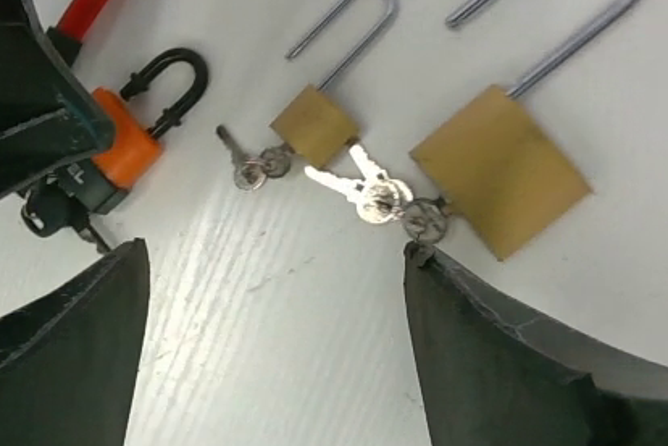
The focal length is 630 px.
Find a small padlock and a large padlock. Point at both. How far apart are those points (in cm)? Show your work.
Small padlock: at (96, 183), depth ≈ 27.8 cm
Large padlock: at (501, 172), depth ≈ 24.6 cm
Offset in the image plane ≈ 16.8 cm
Depth offset = 27.8 − 24.6 = 3.2 cm
Straight-line distance = √(offset in the image plane² + depth offset²) = √(16.8² + 3.2²) = 17.1 cm
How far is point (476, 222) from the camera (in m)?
0.25
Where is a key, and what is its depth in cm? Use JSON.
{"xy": [249, 172], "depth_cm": 28.2}
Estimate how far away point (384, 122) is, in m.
0.27
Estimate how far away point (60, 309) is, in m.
0.10
